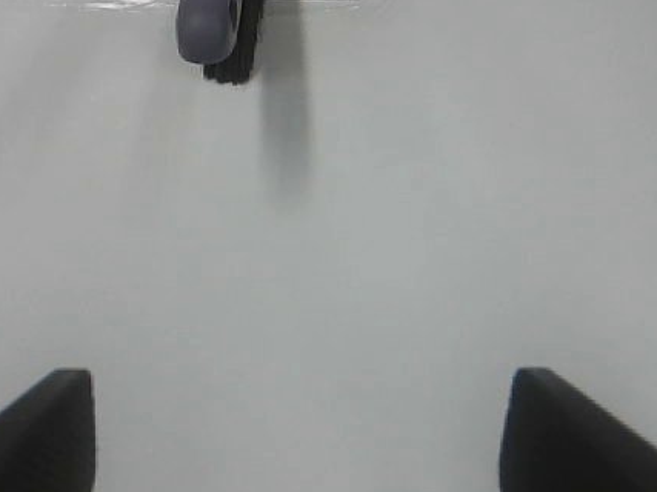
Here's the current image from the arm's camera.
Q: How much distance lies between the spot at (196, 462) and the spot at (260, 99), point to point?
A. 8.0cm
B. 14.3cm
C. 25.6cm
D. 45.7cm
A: C
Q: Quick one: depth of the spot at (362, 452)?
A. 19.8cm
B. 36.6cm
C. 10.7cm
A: B
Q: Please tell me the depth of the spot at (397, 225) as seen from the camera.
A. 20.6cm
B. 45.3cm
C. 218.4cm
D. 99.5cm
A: B
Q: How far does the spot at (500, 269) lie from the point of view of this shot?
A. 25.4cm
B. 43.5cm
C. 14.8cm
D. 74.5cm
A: B
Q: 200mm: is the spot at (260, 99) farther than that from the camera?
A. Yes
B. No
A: A
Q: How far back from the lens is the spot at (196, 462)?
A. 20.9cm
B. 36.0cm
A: B
